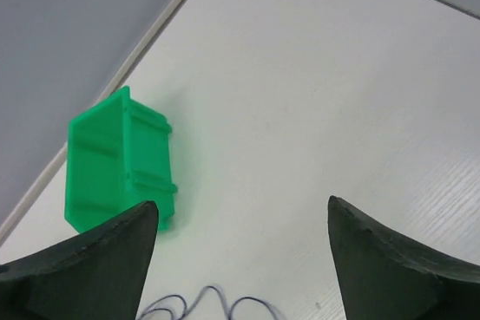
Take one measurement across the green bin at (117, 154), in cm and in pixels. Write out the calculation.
Physical span ≈ 13.3 cm
Edge pixels: (66, 159), (168, 157)
Span in the image = √((168 - 66)² + (159 - 157)²) = 102 px
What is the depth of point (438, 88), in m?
0.305
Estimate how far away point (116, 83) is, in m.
0.591
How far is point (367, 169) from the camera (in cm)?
32.0
